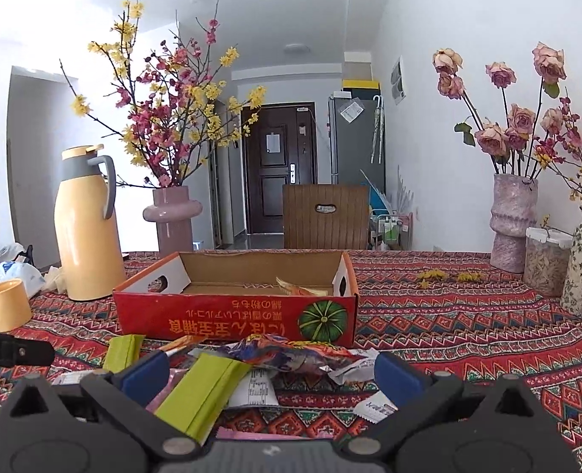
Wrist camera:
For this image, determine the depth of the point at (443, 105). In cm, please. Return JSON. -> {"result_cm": 141.1}
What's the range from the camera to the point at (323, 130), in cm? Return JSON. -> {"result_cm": 464.4}
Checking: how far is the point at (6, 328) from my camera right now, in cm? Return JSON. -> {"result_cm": 37.7}
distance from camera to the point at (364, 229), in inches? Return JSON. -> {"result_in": 53.8}
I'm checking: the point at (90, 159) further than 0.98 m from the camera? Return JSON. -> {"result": false}
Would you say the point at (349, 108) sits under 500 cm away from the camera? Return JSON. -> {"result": true}
